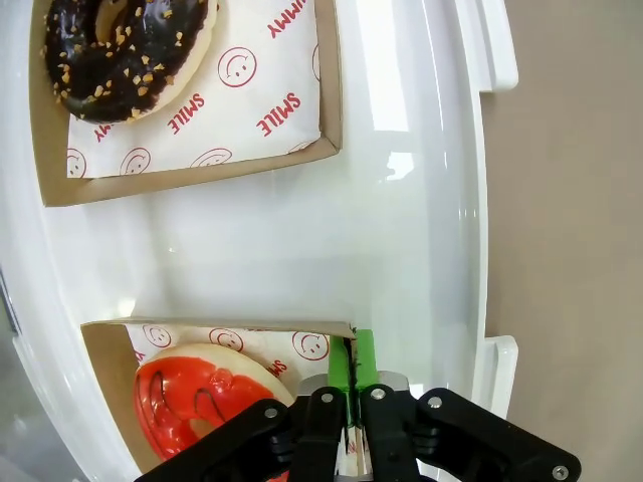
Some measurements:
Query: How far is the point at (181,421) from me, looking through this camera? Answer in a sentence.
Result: It's about 14.3cm away.
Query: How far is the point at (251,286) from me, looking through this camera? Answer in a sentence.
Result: It's about 16.6cm away.
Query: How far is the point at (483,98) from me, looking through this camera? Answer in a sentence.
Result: It's about 13.3cm away.
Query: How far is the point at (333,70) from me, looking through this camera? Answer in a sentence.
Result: It's about 12.5cm away.
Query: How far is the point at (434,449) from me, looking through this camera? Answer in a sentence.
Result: It's about 9.4cm away.
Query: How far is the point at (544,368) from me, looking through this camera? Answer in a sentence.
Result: It's about 16.2cm away.
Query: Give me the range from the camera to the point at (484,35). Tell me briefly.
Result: 10.4cm, roughly.
